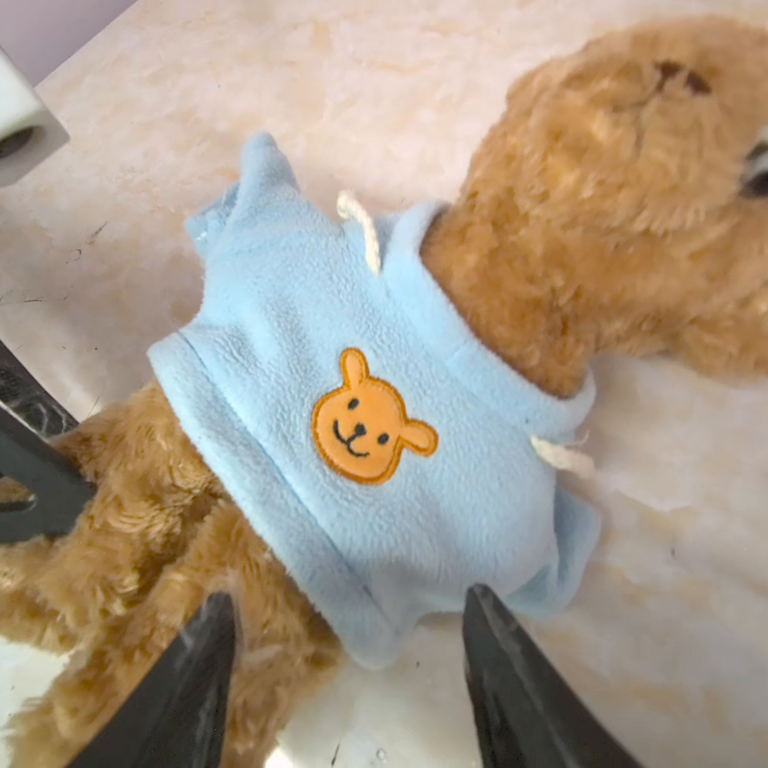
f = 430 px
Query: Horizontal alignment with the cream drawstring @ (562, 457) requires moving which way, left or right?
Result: right
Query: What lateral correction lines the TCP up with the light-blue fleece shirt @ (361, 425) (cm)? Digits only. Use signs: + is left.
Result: -0.6
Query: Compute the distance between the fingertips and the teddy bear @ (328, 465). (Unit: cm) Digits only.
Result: 3.8
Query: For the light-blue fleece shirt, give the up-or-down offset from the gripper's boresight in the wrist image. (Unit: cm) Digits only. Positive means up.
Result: +1.4
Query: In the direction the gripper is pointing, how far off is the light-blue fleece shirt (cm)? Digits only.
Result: 4.6
